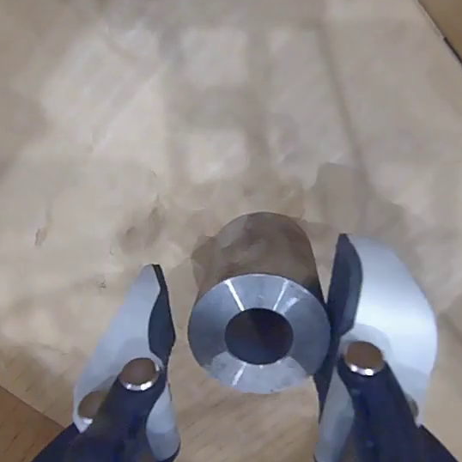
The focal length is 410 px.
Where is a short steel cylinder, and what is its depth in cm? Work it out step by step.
Location: (258, 326)
Edge pixels: (190, 318), (321, 290)
Size in pixels = sqrt((321 - 190)^2 + (318 - 290)^2) = 134 px
Actual size ≈ 3.3 cm
Depth = focal length * actual size / size in pixels = 410 * 3.3 / 134 = 10.1 cm
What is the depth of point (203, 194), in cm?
14.6
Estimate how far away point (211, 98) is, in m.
0.13
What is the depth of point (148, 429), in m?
0.08
